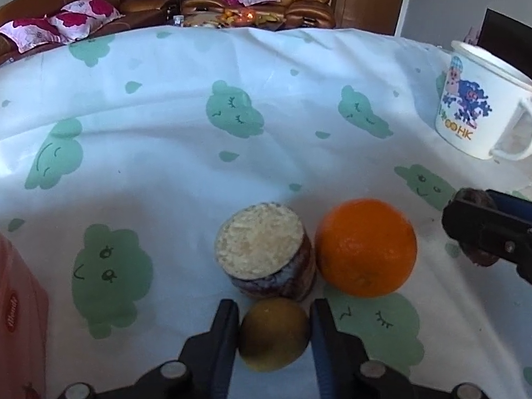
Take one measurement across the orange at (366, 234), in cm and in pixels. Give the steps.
Physical size ≈ 4.3 cm
Opposite edges: (366, 198), (366, 297)
Size in pixels = 297 - 198 = 99 px
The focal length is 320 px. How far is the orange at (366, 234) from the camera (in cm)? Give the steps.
Distance from the camera = focal length · physical size / size in pixels = 320 · 4.3 / 99 = 13.9 cm
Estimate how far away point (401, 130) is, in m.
0.277
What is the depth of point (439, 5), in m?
2.335
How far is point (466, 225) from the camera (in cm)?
12.4
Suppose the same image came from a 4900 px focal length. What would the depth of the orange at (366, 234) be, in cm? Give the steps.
Distance from the camera = focal length · physical size / size in pixels = 4900 · 4.3 / 99 = 212.8 cm
